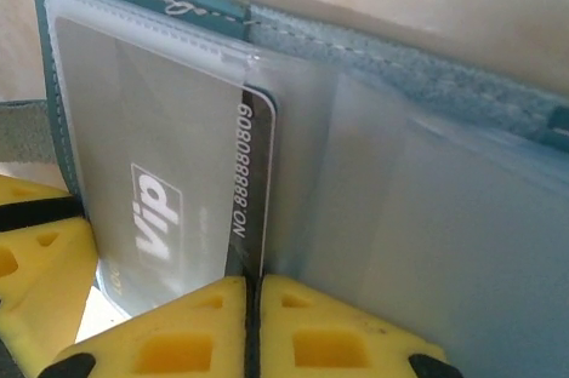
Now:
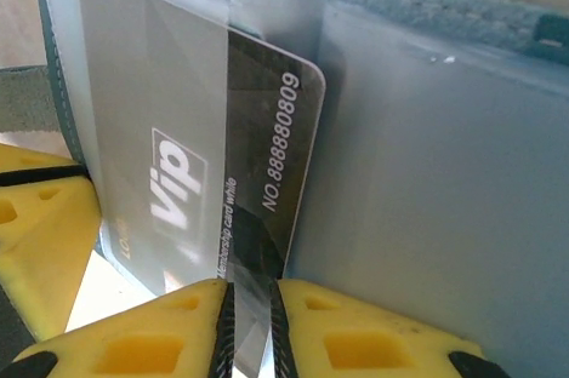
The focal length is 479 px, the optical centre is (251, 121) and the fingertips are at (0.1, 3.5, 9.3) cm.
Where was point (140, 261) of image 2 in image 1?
[130, 296]
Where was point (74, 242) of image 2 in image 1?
[75, 285]
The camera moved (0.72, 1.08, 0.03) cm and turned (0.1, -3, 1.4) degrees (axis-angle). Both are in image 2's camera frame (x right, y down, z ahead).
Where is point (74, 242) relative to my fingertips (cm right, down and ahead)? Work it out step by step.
In image 1: (75, 285)
Lens distortion: small
Without the rotation = (75, 285) rotated by (-0.1, 3, -1.4) degrees = (107, 287)
Shift in y = 287 - 242 = 45 px
Pixels from centre = 287 - 121 = 166 px
Depth = (focal length · move down - pixels from centre · move ahead) / shift = (479 · 1.08 - 166 · 0.03) / 45 = (517.32 - 4.98) / 45 = 512.34 / 45 = 11.4 cm
Right of the camera = (x - centre x) · depth / focal length = (74 - 251) · 11.4 / 479 = -4.2 cm
Down from the camera = (y - centre y) · depth / focal length = (242 - 121) · 11.4 / 479 = 2.9 cm
From the fingertips = (right, down, depth) - fingertips = (-4.2, 2.9, 11.4) - (0.1, 3.5, 9.3) = (-4.3, -0.6, 2.1) cm
Would closing now pinch that exact spot? no
